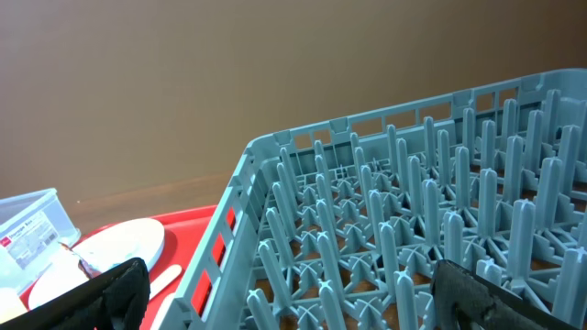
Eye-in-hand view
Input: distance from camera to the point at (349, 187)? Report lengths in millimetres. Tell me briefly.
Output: The point at (349, 187) has a depth from the camera of 433 mm.
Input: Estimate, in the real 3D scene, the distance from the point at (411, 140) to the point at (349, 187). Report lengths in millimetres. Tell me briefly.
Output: The point at (349, 187) lies at a distance from the point at (411, 140) of about 136 mm.
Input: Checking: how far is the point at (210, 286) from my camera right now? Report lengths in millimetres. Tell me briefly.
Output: The estimated depth of the point at (210, 286) from the camera is 280 mm.
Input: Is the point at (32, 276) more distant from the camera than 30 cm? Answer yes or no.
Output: yes
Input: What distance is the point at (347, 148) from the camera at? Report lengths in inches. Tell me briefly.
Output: The point at (347, 148) is at a depth of 19.5 in.
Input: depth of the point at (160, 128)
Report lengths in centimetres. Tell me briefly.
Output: The distance from the camera to the point at (160, 128) is 62.9 cm.
